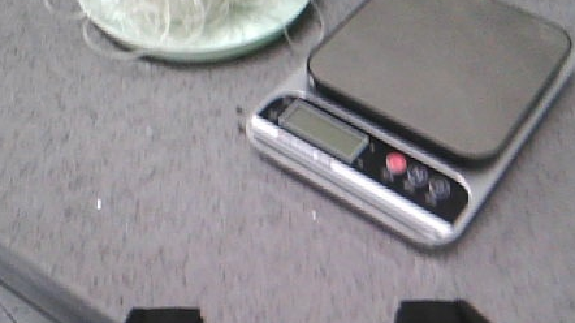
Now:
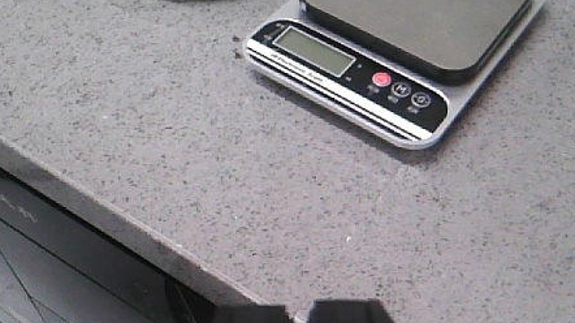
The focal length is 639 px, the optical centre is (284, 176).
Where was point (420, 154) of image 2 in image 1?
[440, 248]
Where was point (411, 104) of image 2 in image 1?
[429, 195]
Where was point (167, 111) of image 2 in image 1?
[165, 196]
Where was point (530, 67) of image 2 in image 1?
[555, 140]
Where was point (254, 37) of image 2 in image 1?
[258, 113]
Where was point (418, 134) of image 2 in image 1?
[436, 228]
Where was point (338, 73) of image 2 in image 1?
[349, 157]
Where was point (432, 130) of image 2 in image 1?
[452, 222]
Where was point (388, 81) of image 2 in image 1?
[403, 165]
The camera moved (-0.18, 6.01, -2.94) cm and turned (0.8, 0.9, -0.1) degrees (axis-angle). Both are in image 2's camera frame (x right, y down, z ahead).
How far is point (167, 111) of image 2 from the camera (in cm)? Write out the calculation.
Match in image 1: (165, 196)
Lens distortion: small
With the camera's turn undone = (165, 196) rotated by (-0.8, -0.9, 0.1) degrees = (154, 205)
Disparity in y = 205 - 111 = 94 px
Pixels from centre = 205 - 176 = 29 px
Depth = (focal length * move down - pixels from centre * move ahead) / disparity = (639 * 6.01 - 29 * (-2.94)) / 94 = (3840.39 - (-85.26)) / 94 = 3925.65 / 94 = 41.8 cm
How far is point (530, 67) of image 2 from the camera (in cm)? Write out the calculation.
Match in image 1: (555, 140)
Lens distortion: small
With the camera's turn undone = (555, 140) rotated by (-0.8, -0.9, 0.1) degrees = (543, 150)
Disparity in y = 150 - 67 = 83 px
Pixels from centre = 150 - 176 = -26 px
Depth = (focal length * move down - pixels from centre * move ahead) / disparity = (639 * 6.01 - (-26) * (-2.94)) / 83 = (3840.39 - 76.44) / 83 = 3763.95 / 83 = 45.3 cm
